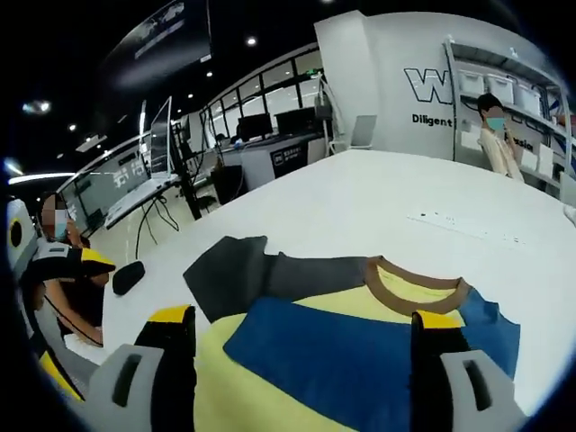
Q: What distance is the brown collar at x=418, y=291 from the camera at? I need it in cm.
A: Close to 17.9 cm.
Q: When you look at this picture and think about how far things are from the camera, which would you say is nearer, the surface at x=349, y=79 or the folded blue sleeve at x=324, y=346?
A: Going with the folded blue sleeve at x=324, y=346.
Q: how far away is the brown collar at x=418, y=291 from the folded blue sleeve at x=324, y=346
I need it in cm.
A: 12.3 cm or so.
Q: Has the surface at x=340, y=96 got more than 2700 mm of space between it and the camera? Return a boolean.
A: false
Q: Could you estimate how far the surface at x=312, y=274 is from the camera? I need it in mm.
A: It's 240 mm away.
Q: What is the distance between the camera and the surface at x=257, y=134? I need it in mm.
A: Maybe 2575 mm.
